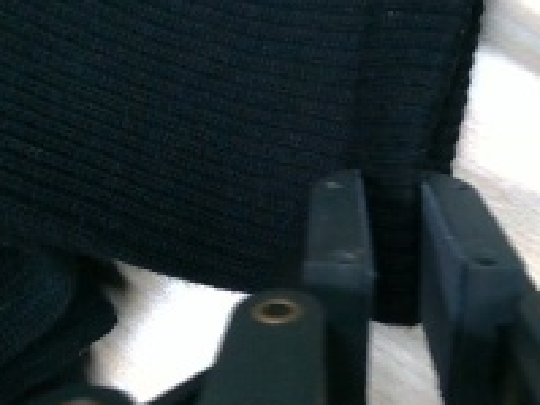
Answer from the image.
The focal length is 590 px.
What's the depth to the point at x=128, y=213?
=> 0.103 m from the camera.
What's the depth to the ribbed cuff @ x=172, y=74?
=> 0.103 m from the camera.
What's the depth to the point at x=161, y=99?
=> 0.103 m from the camera.
What's the depth to the point at x=85, y=120?
=> 0.103 m from the camera.
What's the depth to the point at x=109, y=33?
=> 0.103 m from the camera.
What's the depth to the point at x=470, y=61?
=> 0.108 m from the camera.
dist the ribbed cuff @ x=172, y=74 to the point at x=373, y=50?
=> Around 0.035 m, point to point.
Find which of the point at x=137, y=275 and the point at x=373, y=50 lies farther from the camera.
=> The point at x=137, y=275.
